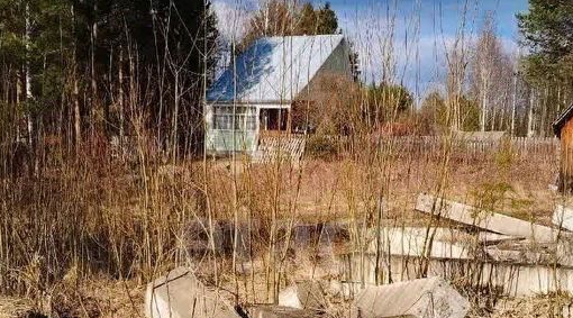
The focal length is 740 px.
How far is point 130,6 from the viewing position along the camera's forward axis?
18811 millimetres

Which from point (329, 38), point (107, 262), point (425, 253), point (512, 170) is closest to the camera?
point (425, 253)

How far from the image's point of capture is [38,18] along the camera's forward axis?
16648 mm

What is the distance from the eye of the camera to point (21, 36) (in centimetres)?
1673

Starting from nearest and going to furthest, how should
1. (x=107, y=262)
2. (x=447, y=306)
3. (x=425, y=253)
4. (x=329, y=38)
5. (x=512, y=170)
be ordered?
1. (x=447, y=306)
2. (x=425, y=253)
3. (x=107, y=262)
4. (x=512, y=170)
5. (x=329, y=38)

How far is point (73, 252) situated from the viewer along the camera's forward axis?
6.46 meters

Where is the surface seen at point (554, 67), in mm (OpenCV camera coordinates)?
(8630, -2942, 23648)

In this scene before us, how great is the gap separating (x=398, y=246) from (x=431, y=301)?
60.6 inches

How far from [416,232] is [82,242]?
2869mm

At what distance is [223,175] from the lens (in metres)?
5.94

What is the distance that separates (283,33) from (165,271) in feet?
7.25

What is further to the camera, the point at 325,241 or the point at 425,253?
the point at 325,241

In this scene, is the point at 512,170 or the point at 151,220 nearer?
the point at 151,220

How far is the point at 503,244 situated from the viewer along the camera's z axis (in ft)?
22.6

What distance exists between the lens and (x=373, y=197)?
5260mm

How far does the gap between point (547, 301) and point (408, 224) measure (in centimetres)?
120

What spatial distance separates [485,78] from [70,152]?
140 inches

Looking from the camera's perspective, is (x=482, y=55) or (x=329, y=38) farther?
(x=329, y=38)

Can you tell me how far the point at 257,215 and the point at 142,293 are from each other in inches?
44.5

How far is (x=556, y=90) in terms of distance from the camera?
25.4 metres

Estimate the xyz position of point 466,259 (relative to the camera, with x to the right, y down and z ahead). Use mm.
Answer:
(1373, 757, 5682)

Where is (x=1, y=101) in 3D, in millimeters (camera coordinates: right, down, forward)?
(-2455, -497, 6341)

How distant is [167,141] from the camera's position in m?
5.81
